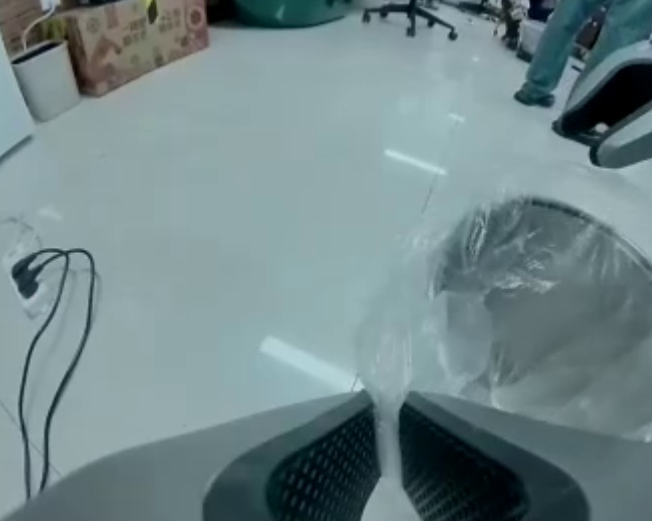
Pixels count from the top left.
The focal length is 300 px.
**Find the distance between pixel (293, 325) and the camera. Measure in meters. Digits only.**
0.479

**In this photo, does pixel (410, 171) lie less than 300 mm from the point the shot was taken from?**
No

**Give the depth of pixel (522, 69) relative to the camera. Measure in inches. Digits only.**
62.8

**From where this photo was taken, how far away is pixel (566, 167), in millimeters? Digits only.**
833

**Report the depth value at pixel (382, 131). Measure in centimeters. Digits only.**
84.5

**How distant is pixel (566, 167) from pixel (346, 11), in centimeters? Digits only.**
189.5

